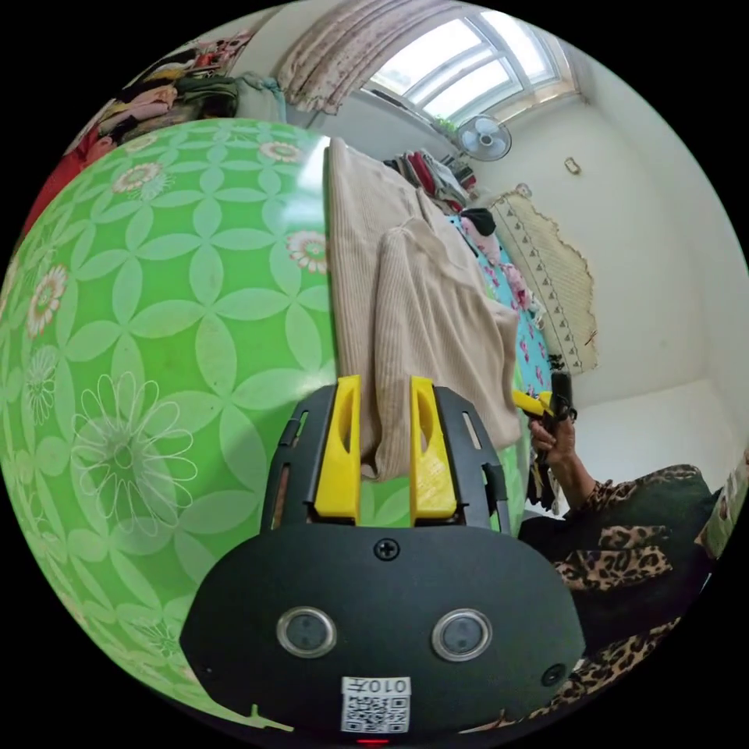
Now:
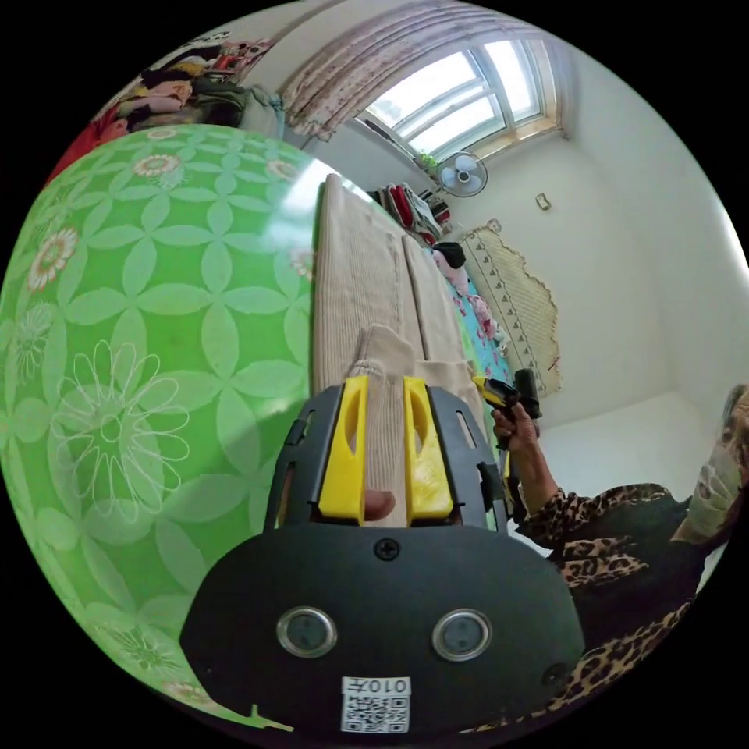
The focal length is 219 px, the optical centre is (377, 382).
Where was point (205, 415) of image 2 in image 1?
[208, 434]
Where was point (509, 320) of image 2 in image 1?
[545, 290]
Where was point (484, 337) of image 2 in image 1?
[519, 308]
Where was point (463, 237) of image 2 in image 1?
[491, 203]
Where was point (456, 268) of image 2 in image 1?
[486, 235]
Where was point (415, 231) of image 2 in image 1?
[439, 198]
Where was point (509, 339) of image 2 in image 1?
[544, 310]
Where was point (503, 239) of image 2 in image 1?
[534, 204]
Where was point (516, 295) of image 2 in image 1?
[551, 264]
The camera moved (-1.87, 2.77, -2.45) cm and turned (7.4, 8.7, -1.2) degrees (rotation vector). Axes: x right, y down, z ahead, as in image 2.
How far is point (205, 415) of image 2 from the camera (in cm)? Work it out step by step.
Match in image 1: (208, 434)
Lens distortion: too large to triangulate
Estimated depth ≈ 12.9 cm
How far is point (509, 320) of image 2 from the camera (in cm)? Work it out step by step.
Match in image 1: (545, 290)
Lens distortion: too large to triangulate
Estimated depth ≈ 231.8 cm
